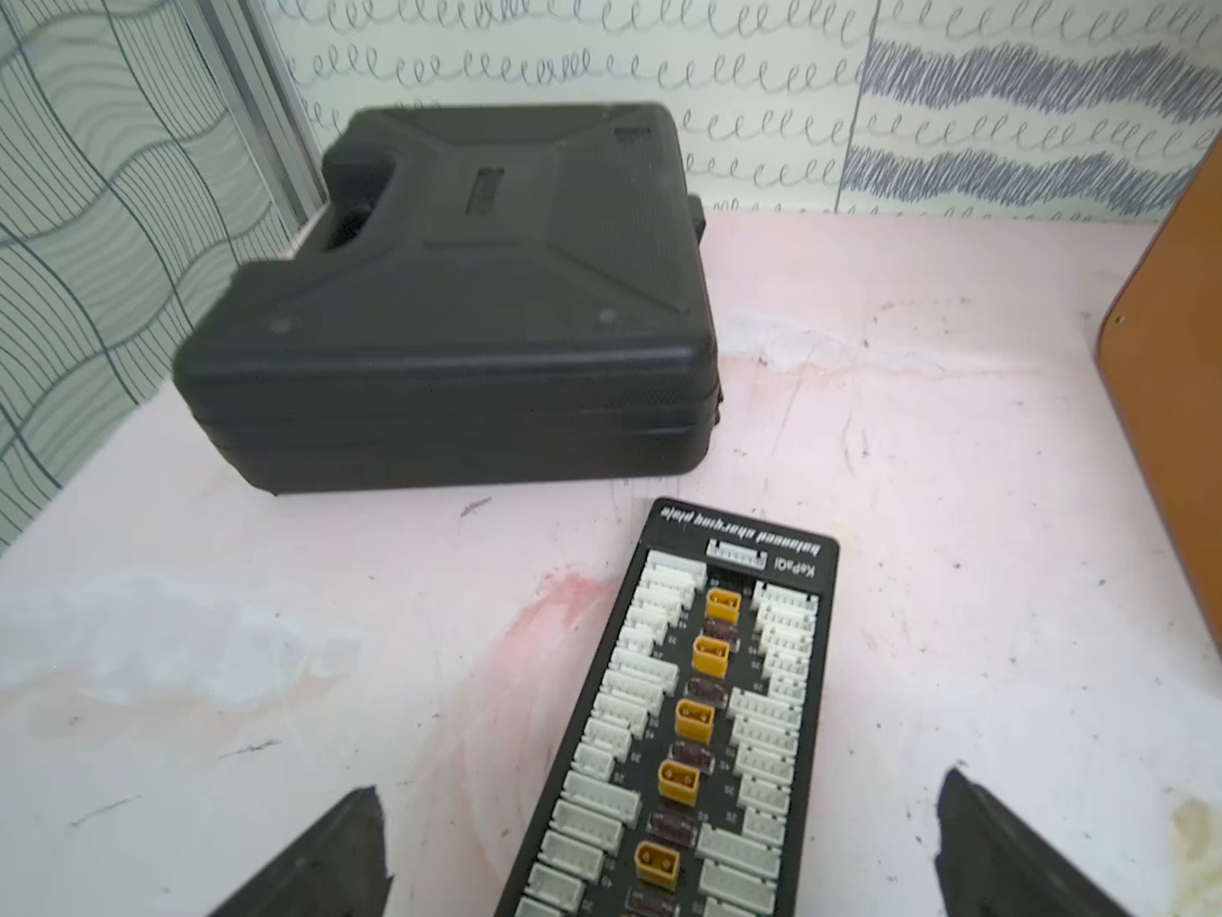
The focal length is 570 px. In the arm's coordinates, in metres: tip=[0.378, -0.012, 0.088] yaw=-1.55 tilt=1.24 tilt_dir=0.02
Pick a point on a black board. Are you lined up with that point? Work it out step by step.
Black board: pixel (682, 768)
Going straight down, the gripper lands at: (668, 898)
Gap right in the image ≈ 0.005 m
Gap up in the image ≈ 0.026 m
Image right, in the arm's axes = (cos(yaw), sin(yaw)) = (cos(-1.55), sin(-1.55)) = (0.021, -1.000)
Image up, in the arm's axes = (-sin(yaw), cos(yaw)) = (1.000, 0.021)
Move = gap right * image right + gap up * image up = 0.005 * (0.021, -1.000) + 0.026 * (1.000, 0.021) = (0.026, -0.004) m
Target = tip + move = (0.378, -0.012) + (0.026, -0.004) = (0.404, -0.016) m
Length of the move = sqrt(0.026^2 + (-0.004)^2) = 0.026 m
Lined up (within 0.02 m)? 0.026 >= 0.02, so no
